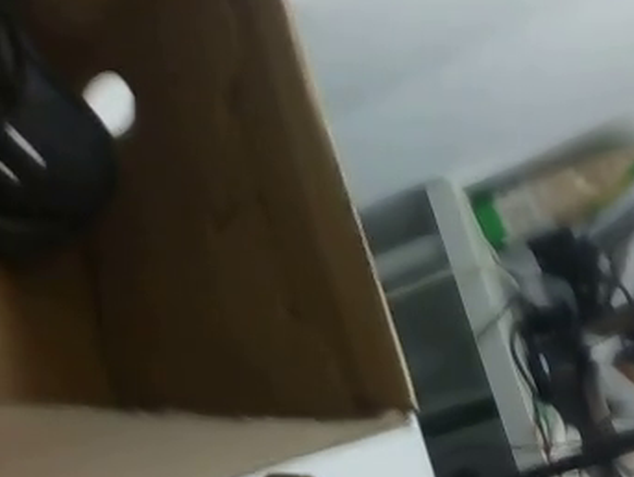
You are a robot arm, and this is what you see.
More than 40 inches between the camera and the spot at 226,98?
Nope
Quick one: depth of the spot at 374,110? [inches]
The camera is 53.3 inches from the spot at 374,110.
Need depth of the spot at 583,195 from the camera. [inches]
68.7 inches or so.
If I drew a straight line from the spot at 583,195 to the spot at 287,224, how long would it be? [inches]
About 53.4 inches, straight-line.
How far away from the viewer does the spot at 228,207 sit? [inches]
The depth is 18.4 inches.
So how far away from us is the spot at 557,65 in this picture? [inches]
55.9 inches, roughly.
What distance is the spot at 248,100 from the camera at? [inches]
Its depth is about 18.6 inches.
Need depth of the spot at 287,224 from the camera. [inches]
17.9 inches, roughly.
